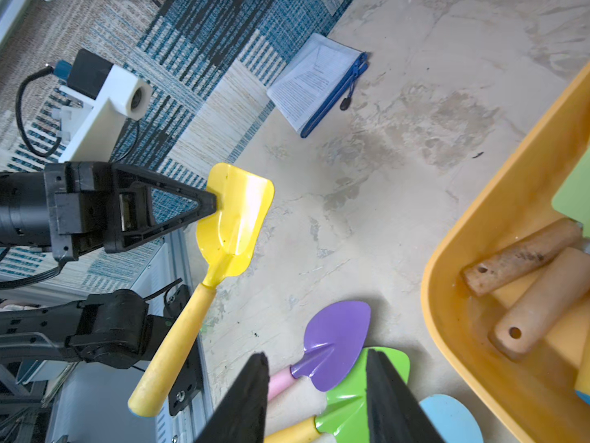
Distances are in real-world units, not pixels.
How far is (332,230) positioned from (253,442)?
0.291 meters

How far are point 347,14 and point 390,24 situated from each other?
15.5cm

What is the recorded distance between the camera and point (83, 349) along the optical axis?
1.231 ft

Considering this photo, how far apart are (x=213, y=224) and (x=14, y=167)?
1.828ft

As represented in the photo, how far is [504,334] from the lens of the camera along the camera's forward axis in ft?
0.575

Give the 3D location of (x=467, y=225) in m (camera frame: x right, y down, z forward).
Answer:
(0.123, 0.003, 0.186)

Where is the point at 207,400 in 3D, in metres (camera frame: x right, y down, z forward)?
(-0.121, 0.235, 0.404)

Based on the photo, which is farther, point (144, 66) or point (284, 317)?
point (144, 66)

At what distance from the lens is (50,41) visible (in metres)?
0.480

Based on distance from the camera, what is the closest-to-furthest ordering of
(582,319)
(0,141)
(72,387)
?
(582,319), (0,141), (72,387)

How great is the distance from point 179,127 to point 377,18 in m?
0.453

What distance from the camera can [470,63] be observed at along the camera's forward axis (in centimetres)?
30.8

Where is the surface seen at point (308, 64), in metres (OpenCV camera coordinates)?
(0.029, -0.309, 0.570)

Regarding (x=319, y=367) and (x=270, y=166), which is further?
(x=270, y=166)

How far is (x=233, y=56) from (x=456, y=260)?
583 millimetres

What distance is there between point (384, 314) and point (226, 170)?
0.658 feet

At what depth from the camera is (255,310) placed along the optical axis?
40.6 centimetres

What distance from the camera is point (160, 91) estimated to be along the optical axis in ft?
1.884

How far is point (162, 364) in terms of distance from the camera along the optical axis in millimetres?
217

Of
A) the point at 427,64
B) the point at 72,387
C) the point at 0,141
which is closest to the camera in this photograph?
the point at 427,64

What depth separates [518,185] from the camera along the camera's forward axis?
18.7 centimetres

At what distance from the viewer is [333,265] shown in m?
0.340

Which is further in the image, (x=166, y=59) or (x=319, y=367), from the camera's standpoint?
(x=166, y=59)
